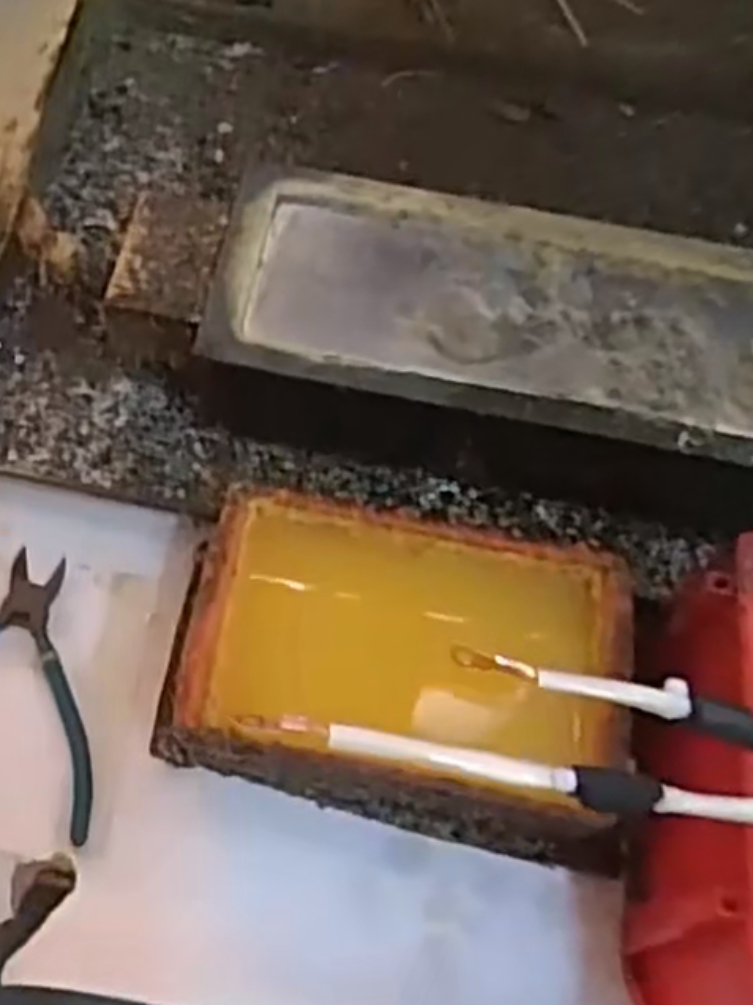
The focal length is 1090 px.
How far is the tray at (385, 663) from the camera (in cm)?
52.6
